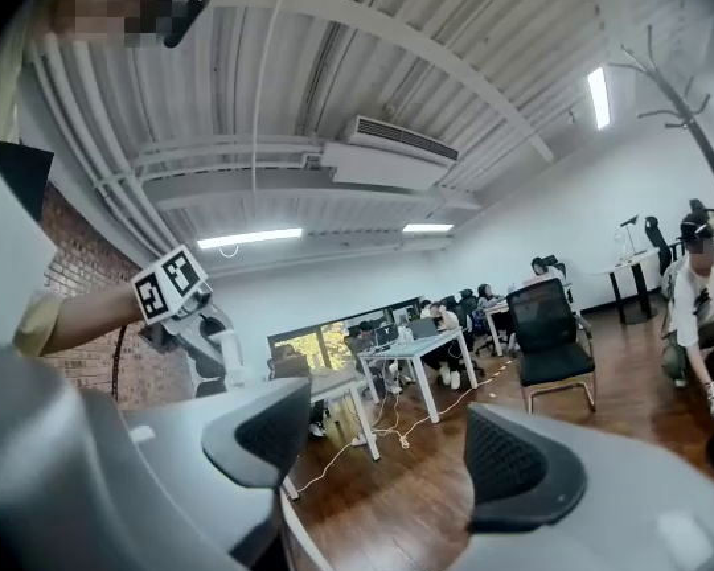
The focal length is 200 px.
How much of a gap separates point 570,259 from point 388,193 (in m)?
3.07

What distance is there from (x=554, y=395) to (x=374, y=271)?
3567 millimetres

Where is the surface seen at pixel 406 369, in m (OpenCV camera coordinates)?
(0.761, 1.334, 2.939)

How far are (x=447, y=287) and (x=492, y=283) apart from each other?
122.9 centimetres

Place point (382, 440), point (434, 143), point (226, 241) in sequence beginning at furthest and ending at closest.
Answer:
point (226, 241) > point (434, 143) > point (382, 440)

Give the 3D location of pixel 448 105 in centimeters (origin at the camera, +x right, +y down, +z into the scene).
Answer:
(86.7, -185.1, 147.5)

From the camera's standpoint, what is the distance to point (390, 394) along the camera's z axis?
2.60m

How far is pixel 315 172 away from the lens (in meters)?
2.07

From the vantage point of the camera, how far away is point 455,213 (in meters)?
3.88

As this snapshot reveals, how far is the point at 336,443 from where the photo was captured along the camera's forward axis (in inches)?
67.06

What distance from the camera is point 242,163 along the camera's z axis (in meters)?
1.39

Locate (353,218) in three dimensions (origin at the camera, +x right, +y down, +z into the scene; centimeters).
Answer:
(-7.1, -115.2, 336.1)

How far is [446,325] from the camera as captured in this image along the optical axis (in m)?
2.09

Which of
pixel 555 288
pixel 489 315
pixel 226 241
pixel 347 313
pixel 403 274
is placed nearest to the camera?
pixel 555 288

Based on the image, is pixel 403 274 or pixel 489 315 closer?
pixel 489 315

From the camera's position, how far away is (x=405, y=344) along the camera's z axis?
2093 millimetres

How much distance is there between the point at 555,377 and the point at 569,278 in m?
2.70

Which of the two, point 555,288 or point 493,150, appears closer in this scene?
point 555,288

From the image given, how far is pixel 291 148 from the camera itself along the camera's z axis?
4.745ft

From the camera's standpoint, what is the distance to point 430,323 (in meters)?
1.98

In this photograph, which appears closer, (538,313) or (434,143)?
(538,313)

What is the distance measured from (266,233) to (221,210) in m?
0.82

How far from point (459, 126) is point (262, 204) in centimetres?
257.0
